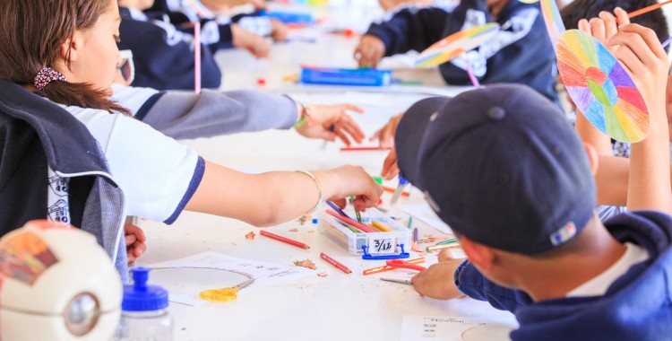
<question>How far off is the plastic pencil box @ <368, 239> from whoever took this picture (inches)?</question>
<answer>About 73.9 in from the camera.</answer>
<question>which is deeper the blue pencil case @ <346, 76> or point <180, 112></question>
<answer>The blue pencil case @ <346, 76> is more distant.</answer>
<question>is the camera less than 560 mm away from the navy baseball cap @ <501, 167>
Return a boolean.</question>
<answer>false</answer>
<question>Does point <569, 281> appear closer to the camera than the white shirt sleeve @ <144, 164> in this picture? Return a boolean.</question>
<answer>true</answer>
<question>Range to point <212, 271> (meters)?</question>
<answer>Maybe 1.804 m.</answer>
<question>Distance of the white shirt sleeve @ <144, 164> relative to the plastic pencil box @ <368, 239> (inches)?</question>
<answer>About 14.8 in apart.</answer>
